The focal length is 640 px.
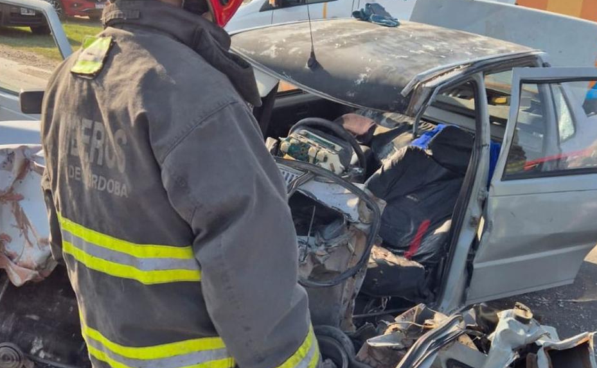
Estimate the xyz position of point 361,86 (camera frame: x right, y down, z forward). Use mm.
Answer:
(290, -449, 2934)

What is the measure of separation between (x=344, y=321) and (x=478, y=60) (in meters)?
1.45

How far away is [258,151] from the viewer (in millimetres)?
1361

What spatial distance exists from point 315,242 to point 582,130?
69.4 inches

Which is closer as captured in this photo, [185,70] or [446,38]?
[185,70]

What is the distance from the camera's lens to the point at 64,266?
2548 millimetres

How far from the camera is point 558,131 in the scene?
11.7 ft

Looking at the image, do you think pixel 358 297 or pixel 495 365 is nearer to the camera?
pixel 495 365

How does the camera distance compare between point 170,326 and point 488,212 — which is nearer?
point 170,326

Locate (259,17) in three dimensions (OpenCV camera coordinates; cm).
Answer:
(-53, -228, 875)

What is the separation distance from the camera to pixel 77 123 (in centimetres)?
146

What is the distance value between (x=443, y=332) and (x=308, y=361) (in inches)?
44.7

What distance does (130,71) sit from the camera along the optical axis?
1.35 m

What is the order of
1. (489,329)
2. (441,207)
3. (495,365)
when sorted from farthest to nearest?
(441,207) > (489,329) > (495,365)

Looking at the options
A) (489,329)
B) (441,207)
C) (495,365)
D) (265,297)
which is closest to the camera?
(265,297)

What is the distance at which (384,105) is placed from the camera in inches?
111

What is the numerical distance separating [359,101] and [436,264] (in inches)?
40.5

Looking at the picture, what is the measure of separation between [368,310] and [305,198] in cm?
69

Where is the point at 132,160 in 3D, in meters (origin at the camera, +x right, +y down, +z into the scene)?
(-0.34, -0.05, 1.33)

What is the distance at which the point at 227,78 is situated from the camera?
1.39 meters

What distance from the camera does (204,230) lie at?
1.29 meters

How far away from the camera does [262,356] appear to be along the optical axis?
1.36 metres

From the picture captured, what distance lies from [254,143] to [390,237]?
228 centimetres
